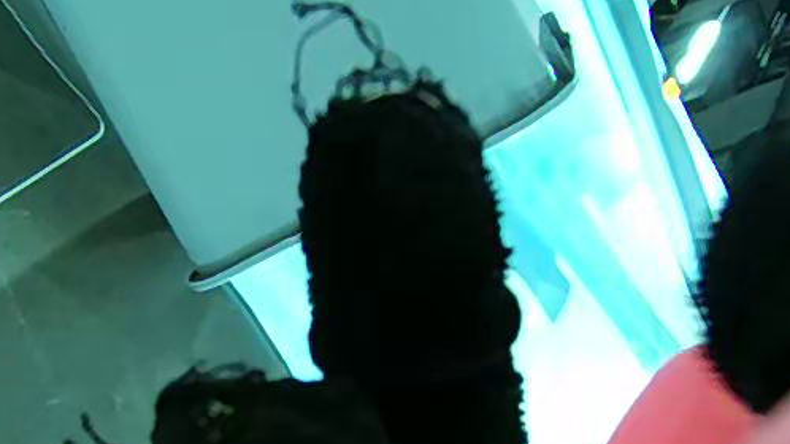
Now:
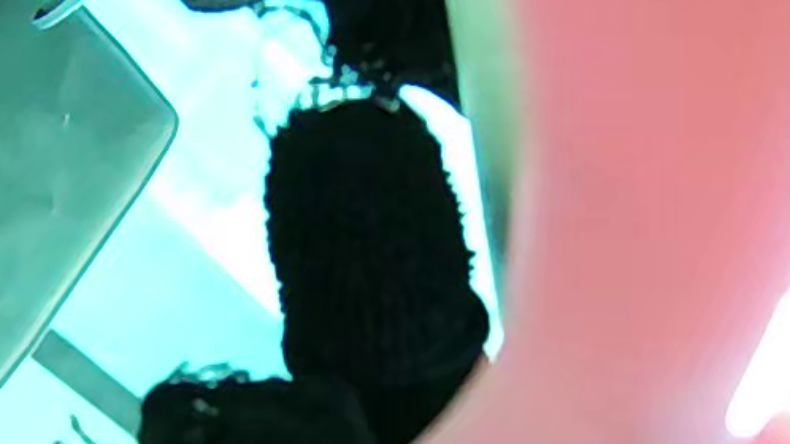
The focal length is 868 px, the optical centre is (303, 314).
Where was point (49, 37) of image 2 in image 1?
[195, 298]
